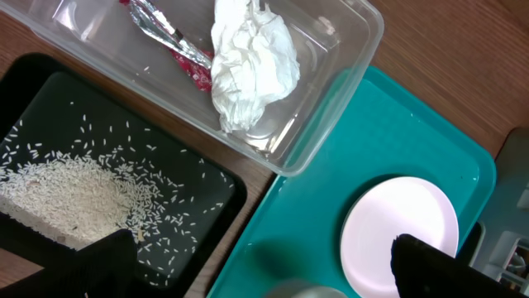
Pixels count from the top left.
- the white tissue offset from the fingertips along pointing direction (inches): 9.2
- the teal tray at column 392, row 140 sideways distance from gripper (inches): right by 7.2
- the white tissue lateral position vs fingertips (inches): left by 0.4
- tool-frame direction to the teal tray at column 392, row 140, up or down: down
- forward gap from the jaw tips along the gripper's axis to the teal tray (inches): 11.1
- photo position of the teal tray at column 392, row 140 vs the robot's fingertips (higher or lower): higher
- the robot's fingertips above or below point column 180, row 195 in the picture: below
